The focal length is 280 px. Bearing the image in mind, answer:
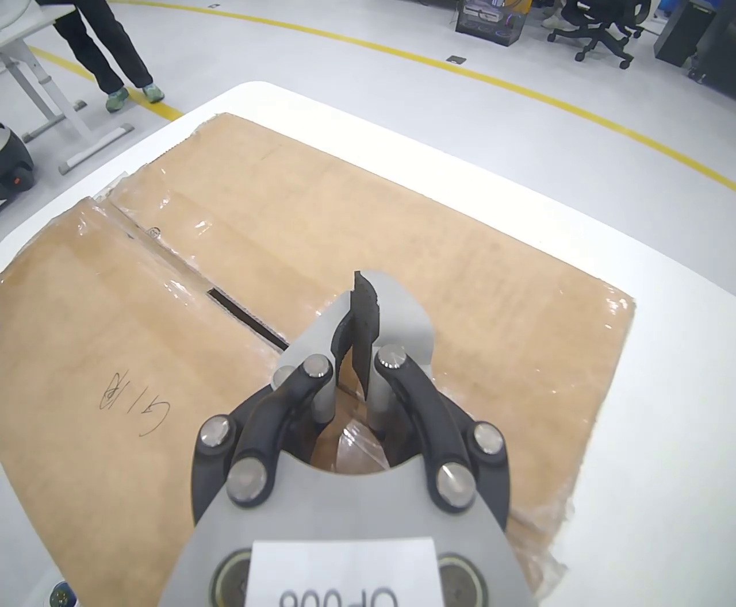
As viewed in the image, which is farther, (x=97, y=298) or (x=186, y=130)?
(x=186, y=130)

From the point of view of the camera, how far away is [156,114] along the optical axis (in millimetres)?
1647

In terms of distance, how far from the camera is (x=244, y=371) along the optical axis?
0.12 m

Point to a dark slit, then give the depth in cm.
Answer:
(247, 319), 13.7 cm

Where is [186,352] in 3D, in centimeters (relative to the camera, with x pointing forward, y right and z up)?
(12.8, -7.9, -2.8)

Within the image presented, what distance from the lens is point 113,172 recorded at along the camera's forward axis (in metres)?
0.45

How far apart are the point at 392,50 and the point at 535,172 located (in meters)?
1.50

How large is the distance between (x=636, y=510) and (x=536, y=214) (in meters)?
0.34

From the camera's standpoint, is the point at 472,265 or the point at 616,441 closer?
the point at 472,265

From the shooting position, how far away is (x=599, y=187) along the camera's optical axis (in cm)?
125.9

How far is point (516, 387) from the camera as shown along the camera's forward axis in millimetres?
113

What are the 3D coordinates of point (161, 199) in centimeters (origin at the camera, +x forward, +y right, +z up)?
(18.2, -13.1, 6.2)

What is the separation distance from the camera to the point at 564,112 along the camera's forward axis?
1564mm

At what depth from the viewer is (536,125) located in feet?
4.90

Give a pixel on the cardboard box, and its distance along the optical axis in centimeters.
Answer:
(276,219), 16.8 centimeters

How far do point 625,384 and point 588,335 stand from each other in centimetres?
23.1

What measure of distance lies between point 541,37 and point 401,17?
4.008ft

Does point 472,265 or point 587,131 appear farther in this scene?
point 587,131

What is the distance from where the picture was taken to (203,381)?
0.12 metres
